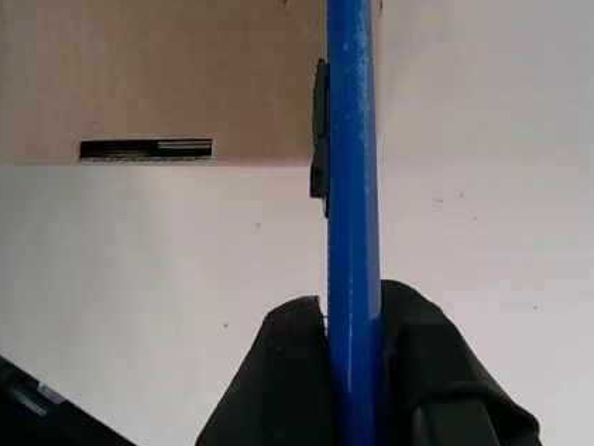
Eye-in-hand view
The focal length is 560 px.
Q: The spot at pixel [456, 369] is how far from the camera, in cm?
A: Roughly 6.5 cm.
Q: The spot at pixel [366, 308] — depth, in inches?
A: Maybe 2.8 in.
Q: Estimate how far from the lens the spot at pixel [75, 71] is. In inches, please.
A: The depth is 5.2 in.
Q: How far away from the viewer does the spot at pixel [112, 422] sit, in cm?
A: It's roughly 24.4 cm from the lens.
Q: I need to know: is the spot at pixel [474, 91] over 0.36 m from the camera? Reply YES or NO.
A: NO
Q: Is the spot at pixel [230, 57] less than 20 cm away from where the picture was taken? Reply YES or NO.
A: YES
